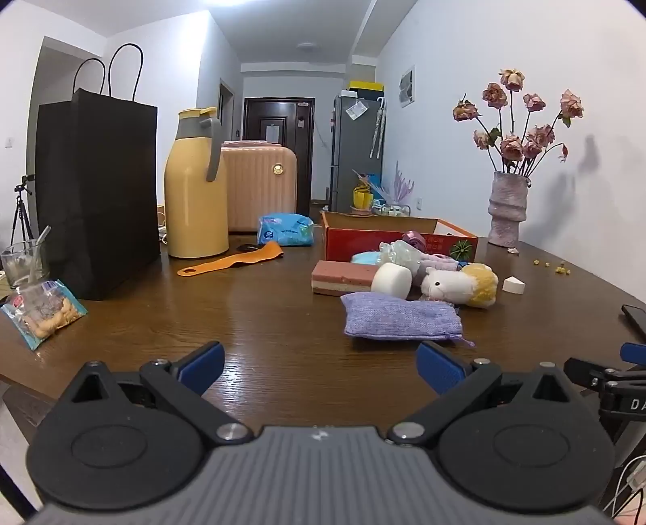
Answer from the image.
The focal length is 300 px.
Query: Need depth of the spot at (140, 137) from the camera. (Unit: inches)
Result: About 17.9 inches.
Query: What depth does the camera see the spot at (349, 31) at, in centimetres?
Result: About 276.2 centimetres.
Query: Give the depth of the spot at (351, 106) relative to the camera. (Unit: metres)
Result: About 2.973 metres.
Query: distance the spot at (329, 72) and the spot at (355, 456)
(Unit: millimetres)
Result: About 5127 millimetres.
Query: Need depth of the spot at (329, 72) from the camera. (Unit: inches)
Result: About 160.5 inches.
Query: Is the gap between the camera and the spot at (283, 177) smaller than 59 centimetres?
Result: No.
